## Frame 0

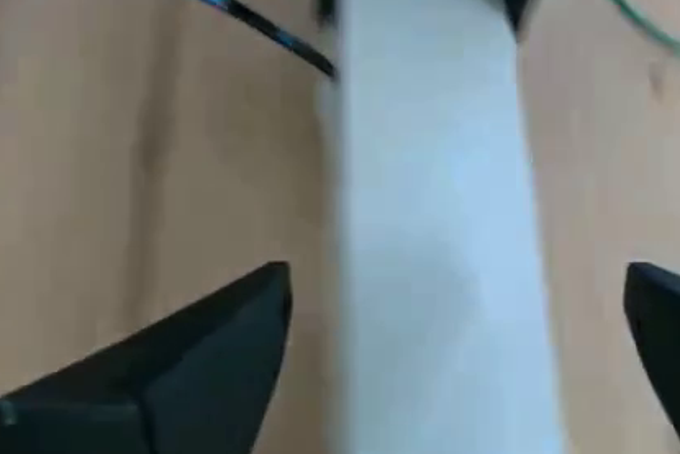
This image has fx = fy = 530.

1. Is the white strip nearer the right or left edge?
right
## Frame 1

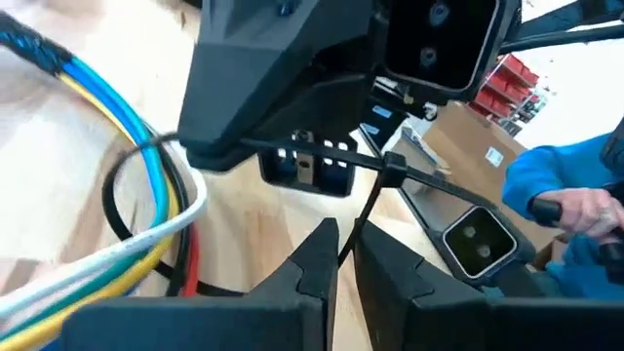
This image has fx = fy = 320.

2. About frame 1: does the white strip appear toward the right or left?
left
